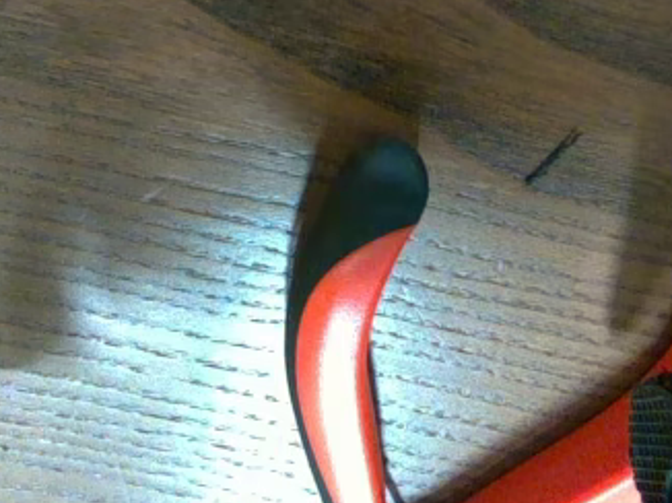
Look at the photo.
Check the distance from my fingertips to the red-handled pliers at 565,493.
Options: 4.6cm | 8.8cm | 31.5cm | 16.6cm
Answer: 4.6cm
